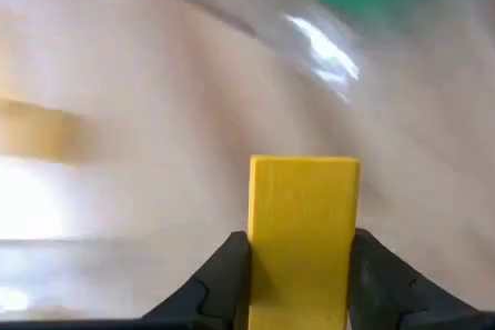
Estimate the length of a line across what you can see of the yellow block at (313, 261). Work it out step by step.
Actual span ≈ 2.2 cm
Edge pixels: (252, 258), (348, 263)
Span in the image = √((348 - 252)² + (263 - 258)²) = 96 px
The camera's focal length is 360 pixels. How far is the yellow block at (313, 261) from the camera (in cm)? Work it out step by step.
Depth = focal length · actual span / span in the image = 360 · 2.2 / 96 = 8.3 cm
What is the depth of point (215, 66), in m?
0.224
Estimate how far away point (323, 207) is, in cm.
9.2
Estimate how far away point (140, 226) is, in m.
0.238
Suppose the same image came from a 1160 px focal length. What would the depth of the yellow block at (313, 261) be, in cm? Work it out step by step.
Depth = focal length · actual span / span in the image = 1160 · 2.2 / 96 = 26.6 cm
